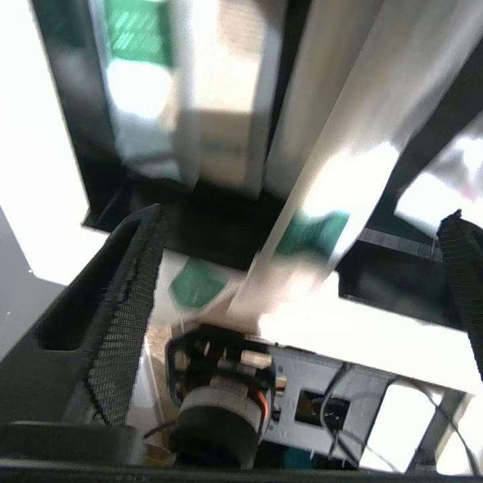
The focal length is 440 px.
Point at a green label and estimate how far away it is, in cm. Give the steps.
Location: (153, 45)
Edges: (108, 33), (170, 33)
Size in the image = 170 - 108 = 62 px
True size ~ 2.4 cm
Depth = focal length * true size / size in the image = 440 * 2.4 / 62 = 17.0 cm
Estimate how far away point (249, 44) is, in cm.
15.9
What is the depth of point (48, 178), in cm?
26.3
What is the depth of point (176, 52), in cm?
16.4
